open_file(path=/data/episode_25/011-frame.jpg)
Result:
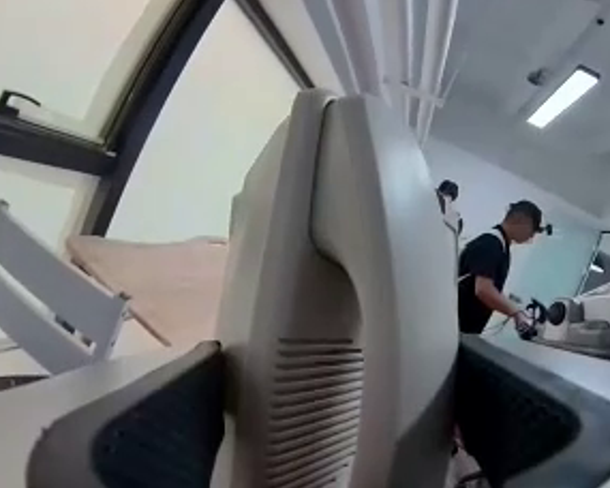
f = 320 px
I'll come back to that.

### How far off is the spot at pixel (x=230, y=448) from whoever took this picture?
10.8 centimetres

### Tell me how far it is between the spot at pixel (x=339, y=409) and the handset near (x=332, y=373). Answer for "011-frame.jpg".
1.5 centimetres

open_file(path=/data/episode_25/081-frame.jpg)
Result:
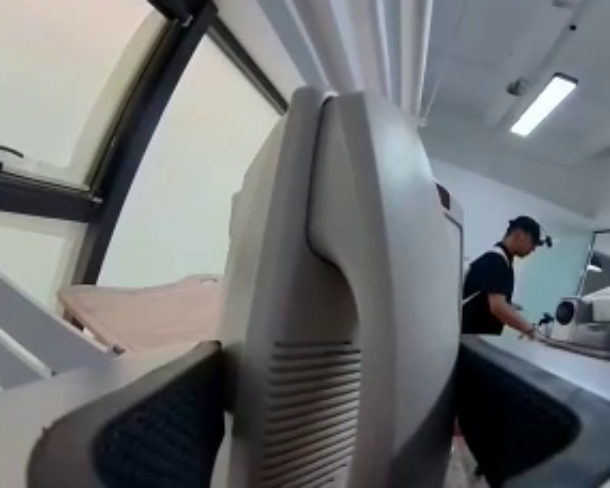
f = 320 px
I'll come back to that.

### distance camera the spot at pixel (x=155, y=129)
112.9 centimetres

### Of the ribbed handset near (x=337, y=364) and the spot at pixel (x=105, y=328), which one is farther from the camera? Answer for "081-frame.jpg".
the spot at pixel (x=105, y=328)

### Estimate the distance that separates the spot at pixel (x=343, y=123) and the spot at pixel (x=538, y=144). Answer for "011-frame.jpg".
474.5 centimetres

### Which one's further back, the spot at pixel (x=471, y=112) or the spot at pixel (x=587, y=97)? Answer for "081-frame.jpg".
the spot at pixel (x=471, y=112)

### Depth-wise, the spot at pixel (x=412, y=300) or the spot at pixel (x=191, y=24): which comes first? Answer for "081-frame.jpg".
the spot at pixel (x=412, y=300)

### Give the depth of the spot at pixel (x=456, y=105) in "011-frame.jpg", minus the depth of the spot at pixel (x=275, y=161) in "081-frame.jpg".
363.8 centimetres

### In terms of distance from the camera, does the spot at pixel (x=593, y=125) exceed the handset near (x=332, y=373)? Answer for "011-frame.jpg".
yes

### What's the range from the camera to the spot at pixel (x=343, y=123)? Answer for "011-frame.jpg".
9.6 centimetres

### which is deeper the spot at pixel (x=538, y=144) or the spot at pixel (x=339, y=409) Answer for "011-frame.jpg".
the spot at pixel (x=538, y=144)

